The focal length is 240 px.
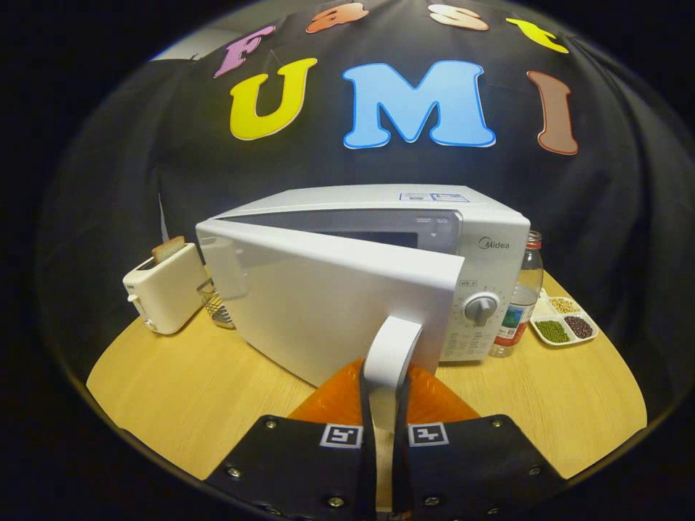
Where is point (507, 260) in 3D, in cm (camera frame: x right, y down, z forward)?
(15.3, -0.2, 19.1)

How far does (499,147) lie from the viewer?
397mm

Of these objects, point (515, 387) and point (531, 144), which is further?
point (531, 144)

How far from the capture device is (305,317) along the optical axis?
178 mm

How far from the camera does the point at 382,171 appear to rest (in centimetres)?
51.7

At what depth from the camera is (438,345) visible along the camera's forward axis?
12.0 centimetres

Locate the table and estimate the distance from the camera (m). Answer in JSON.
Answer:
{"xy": [205, 391], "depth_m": 0.277}

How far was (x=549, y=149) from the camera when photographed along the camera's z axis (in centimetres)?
34.5

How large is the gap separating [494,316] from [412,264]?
7.57 inches

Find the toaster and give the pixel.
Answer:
[165,293]

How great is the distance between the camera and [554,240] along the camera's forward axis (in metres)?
0.440

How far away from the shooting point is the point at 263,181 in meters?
0.617

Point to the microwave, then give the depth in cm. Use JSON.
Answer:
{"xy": [487, 239], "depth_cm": 18.8}

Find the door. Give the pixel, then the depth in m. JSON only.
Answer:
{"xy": [328, 318], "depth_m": 0.159}

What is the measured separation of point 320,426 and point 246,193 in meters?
0.717

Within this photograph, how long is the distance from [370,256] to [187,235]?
3.087 feet

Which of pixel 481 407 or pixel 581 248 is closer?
pixel 481 407

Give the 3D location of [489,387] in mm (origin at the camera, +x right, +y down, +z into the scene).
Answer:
(181, 196, 230)

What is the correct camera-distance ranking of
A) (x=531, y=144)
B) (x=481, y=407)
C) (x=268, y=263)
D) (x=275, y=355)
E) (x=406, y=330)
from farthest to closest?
(x=531, y=144) > (x=275, y=355) > (x=481, y=407) > (x=268, y=263) > (x=406, y=330)

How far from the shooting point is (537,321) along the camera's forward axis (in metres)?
0.310

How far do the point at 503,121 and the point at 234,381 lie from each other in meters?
0.790
